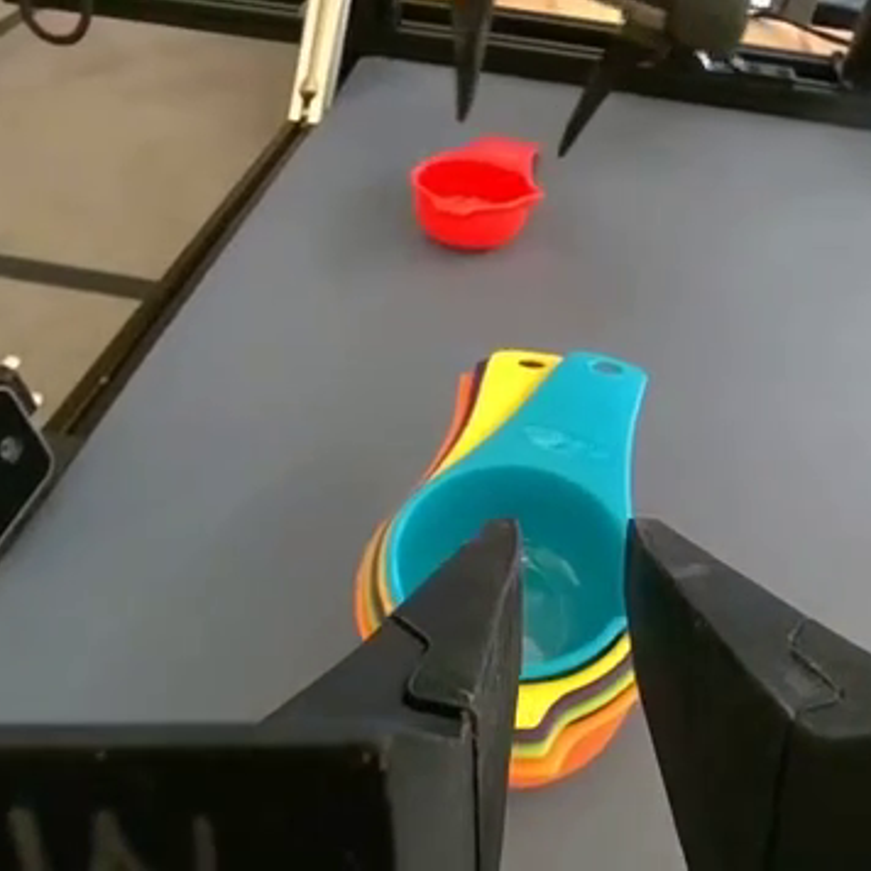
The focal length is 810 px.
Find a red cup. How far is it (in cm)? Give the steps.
Pixel: (478, 189)
Opposite edges: (413, 201), (540, 188)
Span in the image = √((540 − 413)² + (201 − 188)²) = 128 px
Actual span ≈ 6.5 cm
Depth = focal length × actual span ÷ span in the image = 810 × 6.5 ÷ 128 = 41.1 cm
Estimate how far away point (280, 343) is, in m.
0.357
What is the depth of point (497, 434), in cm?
24.4
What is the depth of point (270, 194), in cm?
43.5
